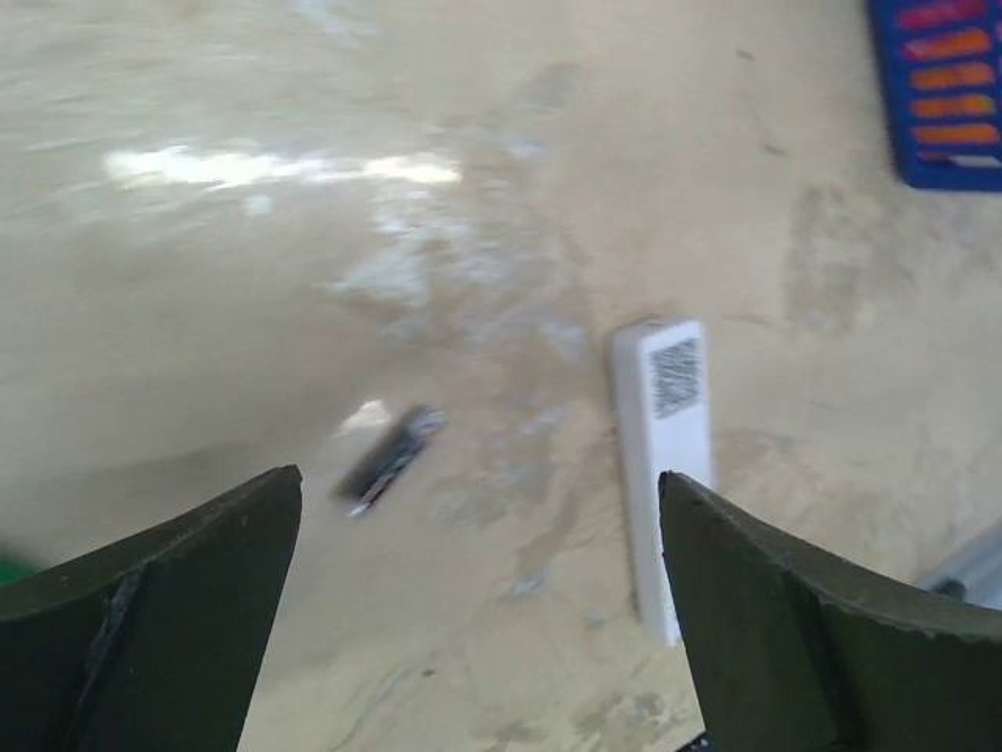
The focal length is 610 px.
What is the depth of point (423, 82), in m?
0.189
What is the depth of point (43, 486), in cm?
15.5
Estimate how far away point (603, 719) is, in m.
0.293
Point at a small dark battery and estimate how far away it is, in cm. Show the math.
Pixel: (412, 434)
Edge pixels: (351, 501), (431, 411)
Span in pixels = sqrt((431 - 351)^2 + (501 - 411)^2) = 120 px
Actual span ≈ 3.9 cm
Distance from the camera = focal length * actual span / span in pixels = 610 * 3.9 / 120 = 19.8 cm
